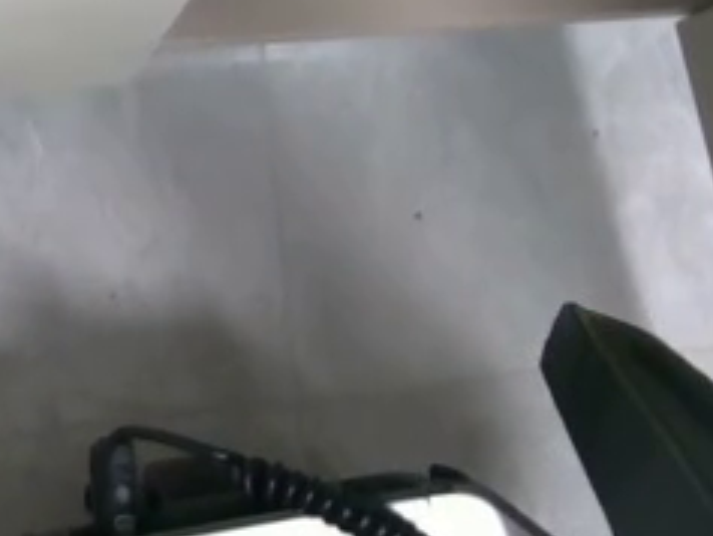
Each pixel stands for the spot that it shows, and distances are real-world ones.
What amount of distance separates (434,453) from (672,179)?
0.302 metres

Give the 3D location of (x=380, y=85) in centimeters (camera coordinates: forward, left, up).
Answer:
(80.1, -1.2, 13.8)

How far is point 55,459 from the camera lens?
68.5cm

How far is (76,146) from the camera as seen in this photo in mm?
701

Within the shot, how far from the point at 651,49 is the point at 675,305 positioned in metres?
0.209

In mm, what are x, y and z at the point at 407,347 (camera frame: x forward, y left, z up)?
(801, -36, -64)

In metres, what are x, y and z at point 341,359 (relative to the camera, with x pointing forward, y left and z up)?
(0.778, 0.015, -0.072)

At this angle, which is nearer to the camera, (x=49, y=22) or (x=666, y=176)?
(x=49, y=22)

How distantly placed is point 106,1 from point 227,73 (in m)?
0.289

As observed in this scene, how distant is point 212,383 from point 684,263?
41.4 cm

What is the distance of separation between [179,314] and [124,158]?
12.2cm

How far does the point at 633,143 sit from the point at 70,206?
46.4 centimetres

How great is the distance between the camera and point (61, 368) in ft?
2.263

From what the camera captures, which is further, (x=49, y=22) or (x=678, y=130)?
(x=678, y=130)

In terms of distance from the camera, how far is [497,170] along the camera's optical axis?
2.746 ft

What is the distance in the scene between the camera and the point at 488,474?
82.3 cm

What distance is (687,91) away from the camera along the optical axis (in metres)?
0.906

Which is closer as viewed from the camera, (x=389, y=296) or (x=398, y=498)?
(x=398, y=498)

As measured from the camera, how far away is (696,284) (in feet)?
2.963

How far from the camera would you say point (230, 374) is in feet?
2.433

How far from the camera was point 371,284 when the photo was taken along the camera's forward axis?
31.12 inches
